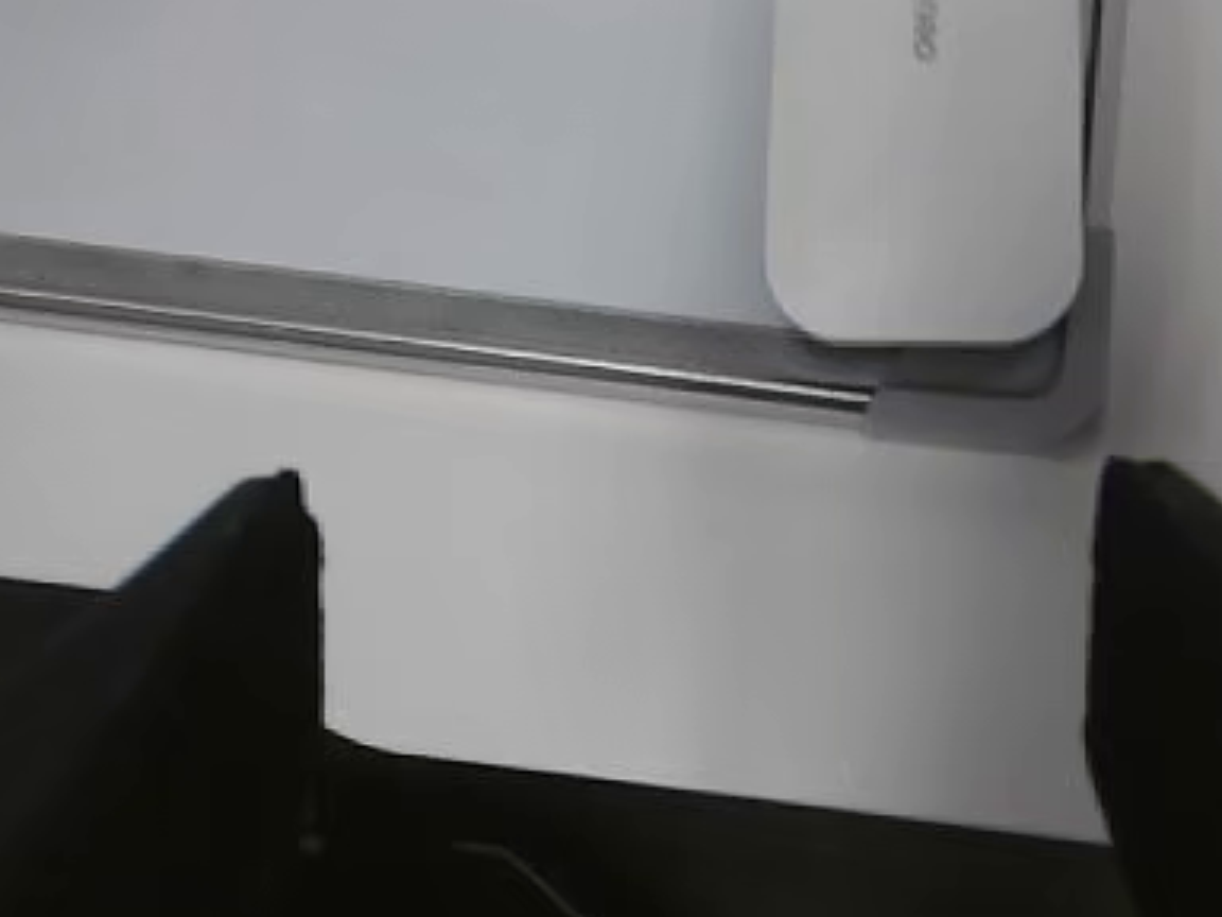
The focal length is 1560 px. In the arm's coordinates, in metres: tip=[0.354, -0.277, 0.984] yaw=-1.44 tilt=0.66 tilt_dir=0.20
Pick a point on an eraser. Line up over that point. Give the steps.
Eraser: at (924, 39)
Going straight down, the gripper lands at: (731, 596)
Offset right in the picture ≈ 0.041 m
Offset up in the picture ≈ 0.109 m
Picture right, in the arm's axes = (cos(yaw), sin(yaw)) = (cos(-1.44), sin(-1.44)) = (0.130, -0.991)
Picture up, in the arm's axes = (-sin(yaw), cos(yaw)) = (0.991, 0.130)
Move = offset right × picture right + offset up × picture up = 0.041 × (0.130, -0.991) + 0.109 × (0.991, 0.130) = (0.113, -0.026) m
Goal = tip + move = (0.354, -0.277) + (0.113, -0.026) = (0.467, -0.303) m
Distance to move = √(0.113² + (-0.026)²) = 0.116 m
Lined up already (within 0.02 m)? 0.116 ≥ 0.02, so no
